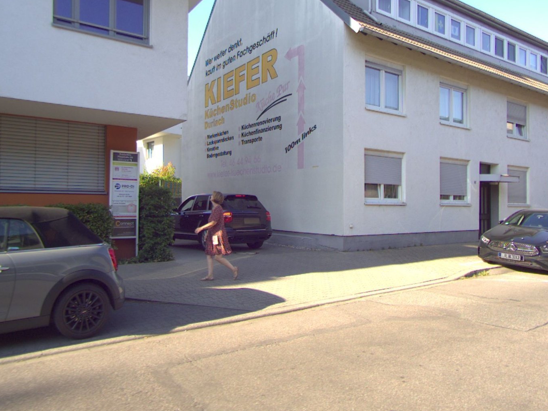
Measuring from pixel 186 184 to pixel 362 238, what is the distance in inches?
420

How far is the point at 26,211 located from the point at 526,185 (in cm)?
2004

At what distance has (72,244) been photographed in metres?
4.28

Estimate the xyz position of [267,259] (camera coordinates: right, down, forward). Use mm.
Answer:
(-177, 1166, 8989)

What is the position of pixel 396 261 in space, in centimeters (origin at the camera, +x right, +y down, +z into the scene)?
(290, 127, 991)

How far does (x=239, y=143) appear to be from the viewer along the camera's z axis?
15929 mm

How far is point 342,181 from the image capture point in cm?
1171

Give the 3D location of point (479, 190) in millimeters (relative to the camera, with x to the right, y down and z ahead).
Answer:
(8276, -594, 17074)

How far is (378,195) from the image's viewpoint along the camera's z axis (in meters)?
12.9

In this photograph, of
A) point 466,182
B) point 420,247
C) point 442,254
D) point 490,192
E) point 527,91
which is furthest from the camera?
point 527,91

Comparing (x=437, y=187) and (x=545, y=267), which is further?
(x=437, y=187)

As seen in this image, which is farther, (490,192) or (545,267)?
(490,192)

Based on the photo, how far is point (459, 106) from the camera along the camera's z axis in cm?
1598

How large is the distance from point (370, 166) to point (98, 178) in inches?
316

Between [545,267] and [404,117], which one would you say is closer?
[545,267]

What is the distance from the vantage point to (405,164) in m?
13.5

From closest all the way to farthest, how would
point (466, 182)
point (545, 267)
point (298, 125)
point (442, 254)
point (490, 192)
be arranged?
point (545, 267) < point (442, 254) < point (298, 125) < point (466, 182) < point (490, 192)

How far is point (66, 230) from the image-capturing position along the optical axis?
4.29 metres

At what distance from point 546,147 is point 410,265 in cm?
1455

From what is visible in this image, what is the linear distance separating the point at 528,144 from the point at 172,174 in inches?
801

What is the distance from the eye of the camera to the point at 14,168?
25.9 ft

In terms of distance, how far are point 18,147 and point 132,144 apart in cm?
240

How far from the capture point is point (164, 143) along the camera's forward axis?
29.7 m
